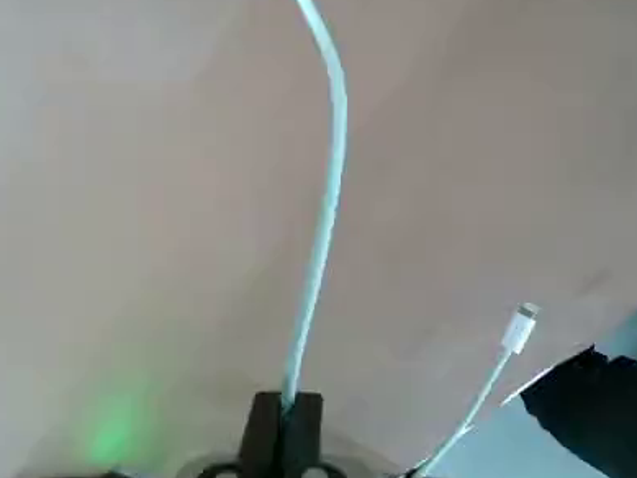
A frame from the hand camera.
Quick one: depth of the surface at (189, 401)? -> 0.517 metres.
Compare the depth of the surface at (246, 76) and the surface at (187, 472); which is closer to the camera? -> The surface at (246, 76).
At what distance from the camera does the surface at (190, 284) appear? -> 0.451 metres.
What's the range from the camera to the surface at (627, 410)? -> 0.882 metres.
Give the 3D distance separating the surface at (246, 76) and the surface at (482, 148). -> 0.150 metres.
